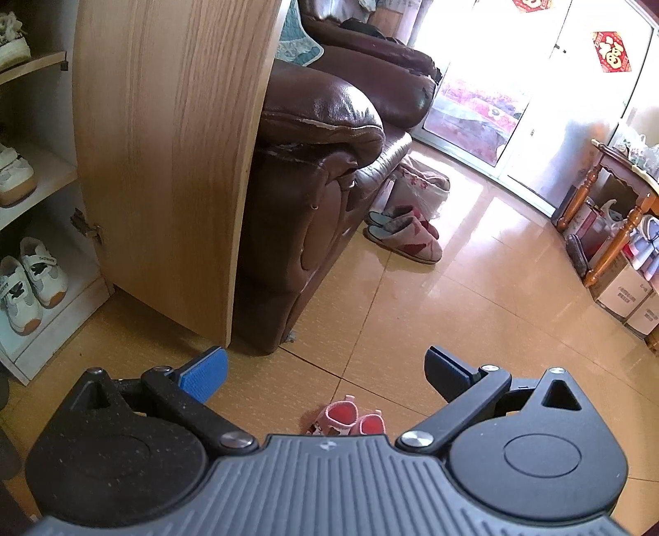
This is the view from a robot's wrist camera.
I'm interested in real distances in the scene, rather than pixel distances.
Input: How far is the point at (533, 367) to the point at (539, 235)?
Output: Approximately 1206 mm.
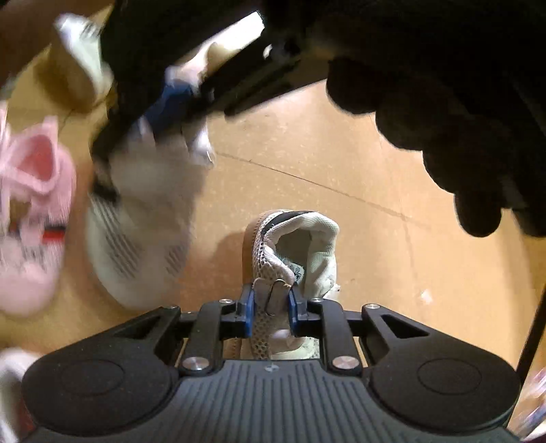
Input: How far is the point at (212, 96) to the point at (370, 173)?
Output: Approximately 374 mm.
